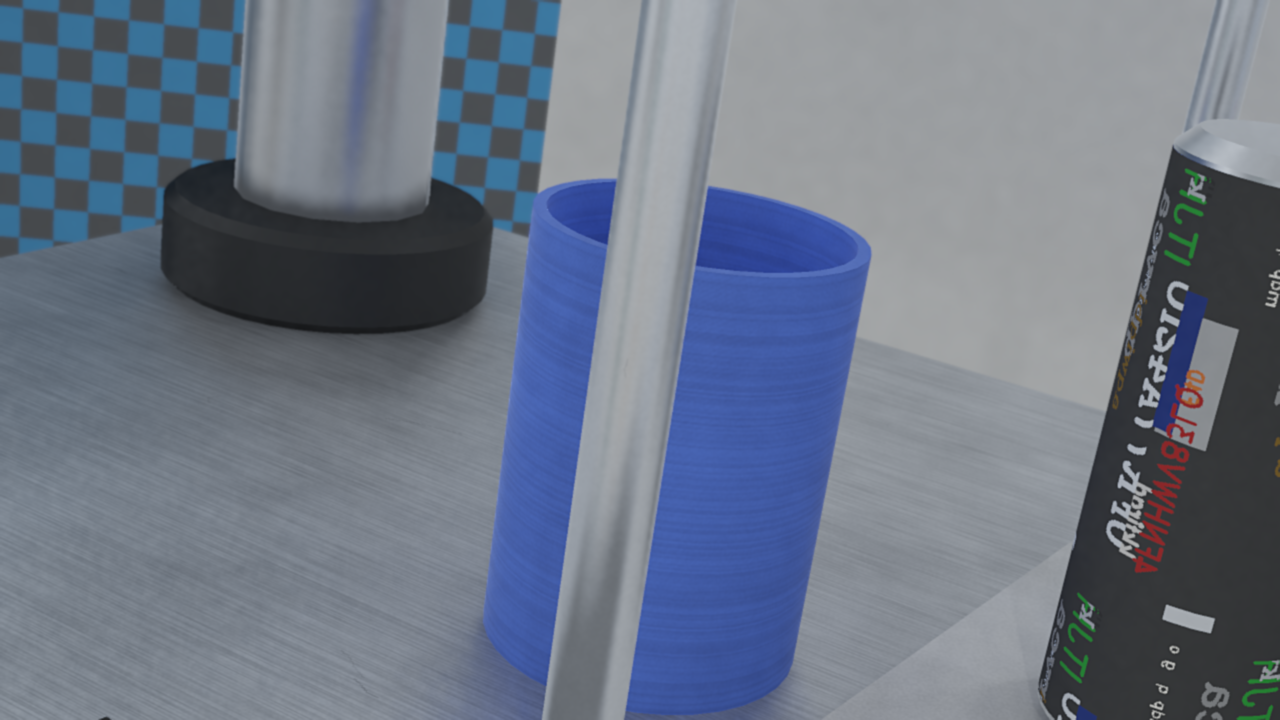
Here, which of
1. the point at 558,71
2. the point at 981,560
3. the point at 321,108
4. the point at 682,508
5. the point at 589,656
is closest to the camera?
the point at 589,656

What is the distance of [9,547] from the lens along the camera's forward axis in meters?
0.410

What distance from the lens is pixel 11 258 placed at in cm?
61.5

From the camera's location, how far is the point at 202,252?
0.584 m

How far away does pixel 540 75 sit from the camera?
251.3 centimetres

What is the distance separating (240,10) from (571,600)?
2.295 m

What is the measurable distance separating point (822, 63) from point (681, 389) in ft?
1.731

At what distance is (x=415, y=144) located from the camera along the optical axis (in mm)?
604

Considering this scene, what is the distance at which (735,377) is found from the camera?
35.3cm

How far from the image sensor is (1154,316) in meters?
0.331

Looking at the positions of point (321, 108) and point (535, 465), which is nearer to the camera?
point (535, 465)

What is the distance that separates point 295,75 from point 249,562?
0.722ft

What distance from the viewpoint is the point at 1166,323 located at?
0.327 metres

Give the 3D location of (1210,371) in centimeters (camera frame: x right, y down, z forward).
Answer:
(11.0, 0.2, 32.0)

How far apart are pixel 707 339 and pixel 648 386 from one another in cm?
10.3

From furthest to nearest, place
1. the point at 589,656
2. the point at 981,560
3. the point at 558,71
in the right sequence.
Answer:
the point at 558,71 → the point at 981,560 → the point at 589,656

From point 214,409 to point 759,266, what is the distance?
189 mm

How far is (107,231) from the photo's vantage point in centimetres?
249.9

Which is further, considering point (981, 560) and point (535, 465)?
point (981, 560)

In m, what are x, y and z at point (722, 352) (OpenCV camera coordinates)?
(0.017, -0.002, 0.350)

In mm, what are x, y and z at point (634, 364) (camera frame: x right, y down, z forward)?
(-1, 1, 245)

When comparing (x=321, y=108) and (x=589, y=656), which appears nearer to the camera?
(x=589, y=656)

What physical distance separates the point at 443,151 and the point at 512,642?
2193 millimetres
